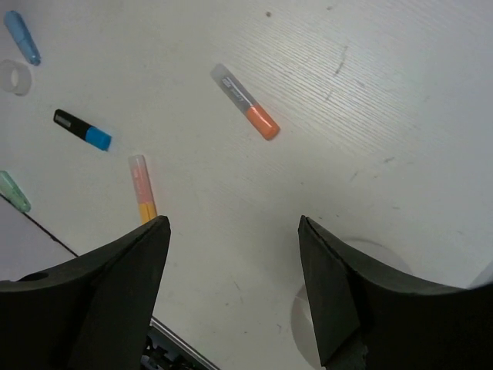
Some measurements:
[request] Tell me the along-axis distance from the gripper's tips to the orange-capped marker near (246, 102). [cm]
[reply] About 25.0 centimeters.
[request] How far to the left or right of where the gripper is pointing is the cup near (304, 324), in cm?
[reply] That's 8.0 centimeters to the right.
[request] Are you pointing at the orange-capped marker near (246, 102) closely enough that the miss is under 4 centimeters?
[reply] no
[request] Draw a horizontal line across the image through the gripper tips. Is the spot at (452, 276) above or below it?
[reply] In the image, the spot at (452, 276) is below the gripper tips.
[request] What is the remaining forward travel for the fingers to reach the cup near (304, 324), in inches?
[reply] 1.1 inches or so.
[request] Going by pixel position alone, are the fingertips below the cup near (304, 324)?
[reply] No.
